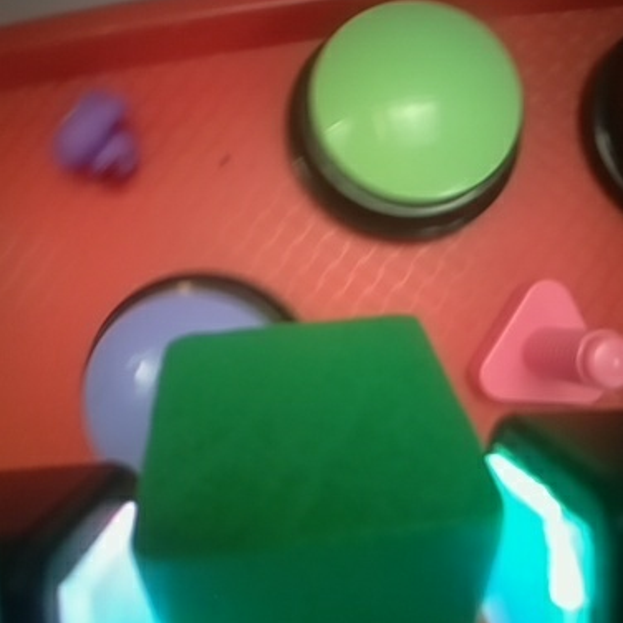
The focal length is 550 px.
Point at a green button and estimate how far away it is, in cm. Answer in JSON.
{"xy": [416, 88], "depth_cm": 18.1}
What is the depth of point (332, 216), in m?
0.216
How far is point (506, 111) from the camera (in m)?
0.182
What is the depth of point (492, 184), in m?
0.194
